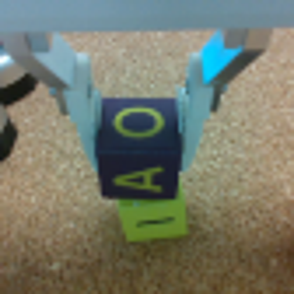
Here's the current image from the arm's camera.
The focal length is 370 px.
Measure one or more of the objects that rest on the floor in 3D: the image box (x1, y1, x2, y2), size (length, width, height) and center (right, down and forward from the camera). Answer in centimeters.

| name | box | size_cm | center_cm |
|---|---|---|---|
| lime green cube | [119, 186, 189, 242] | [3.5, 0.7, 3.3] | [0.4, 3.8, 19.2] |

